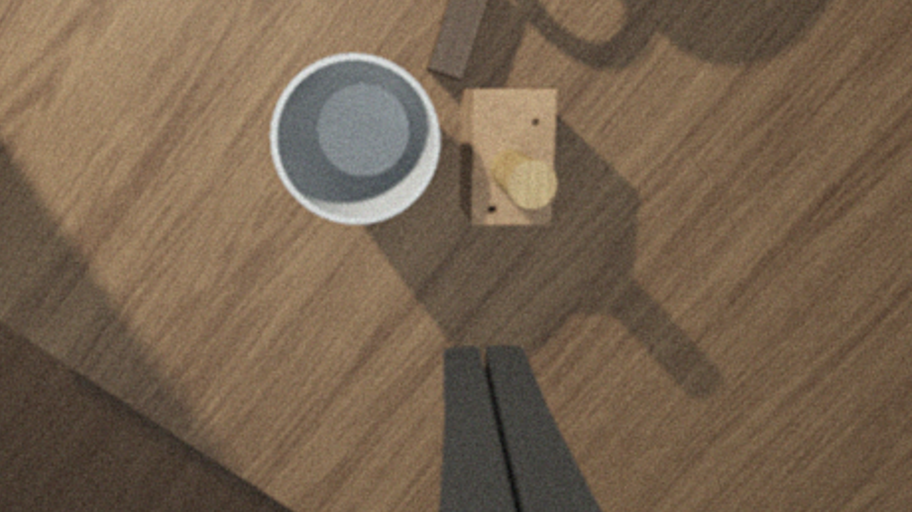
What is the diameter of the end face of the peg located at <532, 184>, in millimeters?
20 millimetres
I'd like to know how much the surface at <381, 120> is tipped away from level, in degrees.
0 deg
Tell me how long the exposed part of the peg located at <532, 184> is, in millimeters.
51 millimetres
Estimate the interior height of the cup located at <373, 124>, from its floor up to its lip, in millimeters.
79 millimetres
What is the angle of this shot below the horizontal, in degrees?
75 deg
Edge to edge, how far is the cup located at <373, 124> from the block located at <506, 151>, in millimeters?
18 millimetres
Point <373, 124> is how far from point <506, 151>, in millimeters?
89 millimetres
